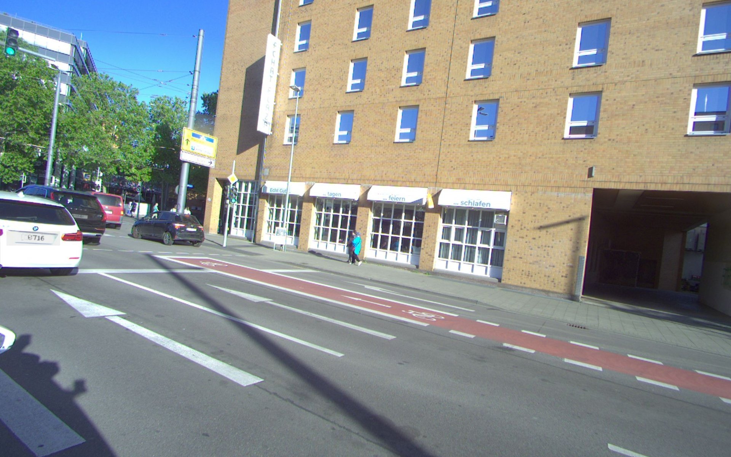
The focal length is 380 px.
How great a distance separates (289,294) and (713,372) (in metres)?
8.60

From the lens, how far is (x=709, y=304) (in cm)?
1724

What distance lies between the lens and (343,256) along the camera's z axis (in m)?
20.4

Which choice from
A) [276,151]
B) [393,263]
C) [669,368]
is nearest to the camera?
[669,368]

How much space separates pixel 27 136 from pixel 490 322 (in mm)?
62676

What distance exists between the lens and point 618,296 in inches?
687

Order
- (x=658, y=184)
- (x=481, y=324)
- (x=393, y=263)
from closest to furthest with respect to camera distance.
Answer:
(x=481, y=324) → (x=658, y=184) → (x=393, y=263)

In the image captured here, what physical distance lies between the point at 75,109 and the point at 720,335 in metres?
71.6

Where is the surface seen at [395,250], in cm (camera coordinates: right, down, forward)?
(157, 63, 2054)

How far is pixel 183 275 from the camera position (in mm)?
9564

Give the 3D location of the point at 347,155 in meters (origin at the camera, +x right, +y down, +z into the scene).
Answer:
(-1.11, -4.37, 20.65)

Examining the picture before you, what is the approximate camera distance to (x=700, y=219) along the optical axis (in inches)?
783

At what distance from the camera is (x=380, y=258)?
64.1ft

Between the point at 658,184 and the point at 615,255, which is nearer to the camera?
the point at 658,184

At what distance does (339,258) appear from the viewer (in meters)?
20.5

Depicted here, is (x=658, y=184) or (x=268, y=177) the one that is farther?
(x=268, y=177)

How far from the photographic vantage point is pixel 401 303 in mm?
9926

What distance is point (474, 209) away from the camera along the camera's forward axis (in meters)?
17.1

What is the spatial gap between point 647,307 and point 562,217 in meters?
4.50

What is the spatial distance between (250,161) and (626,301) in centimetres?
2195

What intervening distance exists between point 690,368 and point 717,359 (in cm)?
220

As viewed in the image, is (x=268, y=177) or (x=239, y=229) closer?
(x=268, y=177)

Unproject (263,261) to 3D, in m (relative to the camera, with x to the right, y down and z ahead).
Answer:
(-4.45, 0.94, 16.08)
